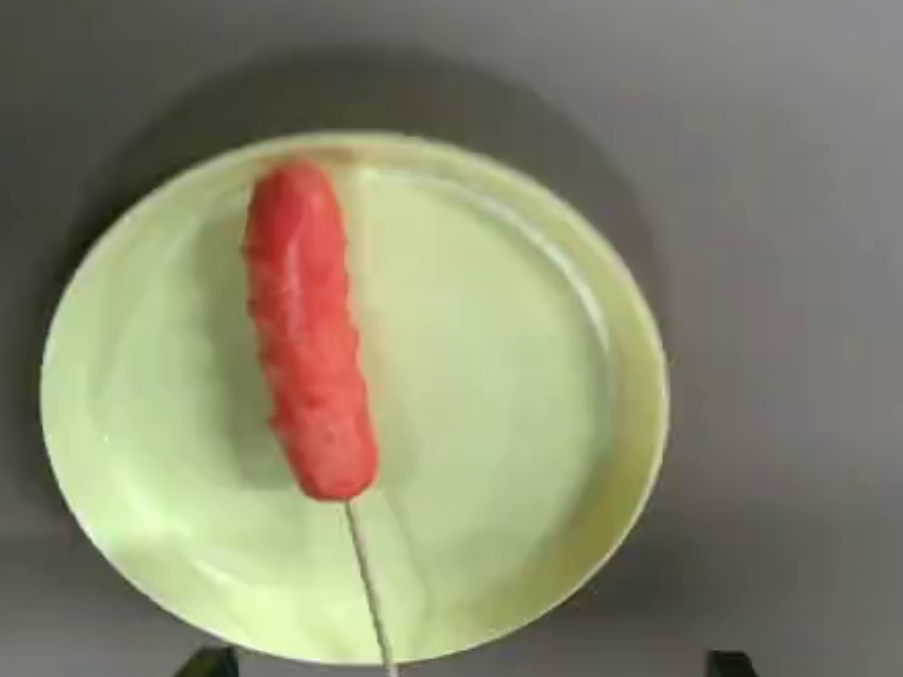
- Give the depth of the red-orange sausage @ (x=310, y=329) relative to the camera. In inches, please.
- Close to 8.3 in.
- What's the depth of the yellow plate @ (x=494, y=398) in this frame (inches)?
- The camera is 10.2 in from the yellow plate @ (x=494, y=398).
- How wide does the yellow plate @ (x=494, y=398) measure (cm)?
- That'd be about 18.7 cm.
